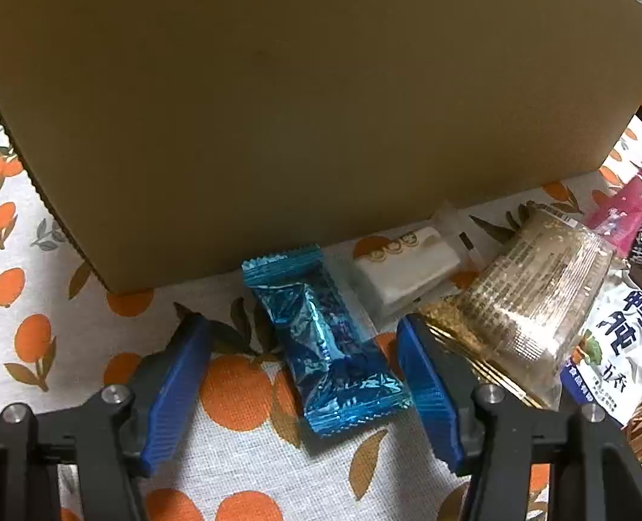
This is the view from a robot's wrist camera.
[request] please estimate depth for the white bar located at x=401, y=268
[reply] 13.1 cm
[request] Estimate the camera's range to the cardboard box located at x=299, y=90.
[reply] 8.0 cm
[request] Checking: how far is the surface at x=292, y=475 from my camera right now?
[reply] 10.1 cm
[request] which is deeper the surface at x=142, y=443 or the orange-print cloth located at x=28, y=325
[reply] The orange-print cloth located at x=28, y=325
[request] Roughly how much farther back than the surface at x=308, y=512 is the surface at x=485, y=200?
[reply] 7.4 cm
[request] Where along the depth axis is the blue candy wrapper located at x=324, y=342, counting from the camera?
[reply] 11.1 cm
[request] whats closer to the camera the surface at x=270, y=41 or the surface at x=104, y=325
[reply] The surface at x=270, y=41
[request] Quick one: depth of the surface at x=279, y=210?
[reply] 11.7 cm
